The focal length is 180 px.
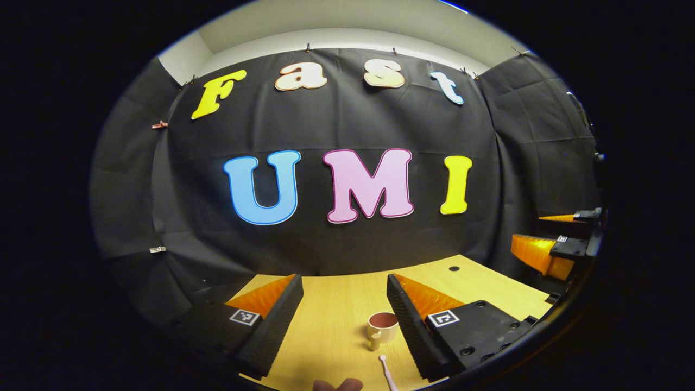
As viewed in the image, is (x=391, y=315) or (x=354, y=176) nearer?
(x=391, y=315)

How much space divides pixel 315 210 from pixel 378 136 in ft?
1.365

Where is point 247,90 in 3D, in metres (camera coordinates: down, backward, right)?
(-0.582, -0.558, -0.465)

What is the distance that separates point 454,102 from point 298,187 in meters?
0.913

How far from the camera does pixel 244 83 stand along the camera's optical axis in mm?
550

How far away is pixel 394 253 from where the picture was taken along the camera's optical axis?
713 millimetres

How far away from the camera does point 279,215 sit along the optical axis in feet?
2.077

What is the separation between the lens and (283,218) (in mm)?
635

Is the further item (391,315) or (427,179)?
(427,179)

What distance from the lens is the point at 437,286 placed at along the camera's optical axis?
53.9cm

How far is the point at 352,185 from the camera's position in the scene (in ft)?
2.135

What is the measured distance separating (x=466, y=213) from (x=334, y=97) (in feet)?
2.809

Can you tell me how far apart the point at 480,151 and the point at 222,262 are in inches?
56.01

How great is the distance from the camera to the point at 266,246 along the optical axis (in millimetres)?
654

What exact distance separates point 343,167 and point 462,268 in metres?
0.750

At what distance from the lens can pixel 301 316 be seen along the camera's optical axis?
43.5 centimetres

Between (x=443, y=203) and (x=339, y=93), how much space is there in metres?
0.708

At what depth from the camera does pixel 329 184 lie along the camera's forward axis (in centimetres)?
64.6

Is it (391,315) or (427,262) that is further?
(427,262)

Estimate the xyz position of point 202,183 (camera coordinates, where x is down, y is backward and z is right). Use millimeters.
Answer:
(-84, -576, -640)

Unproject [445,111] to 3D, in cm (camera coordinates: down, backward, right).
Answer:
(-49.2, -64.5, 48.3)
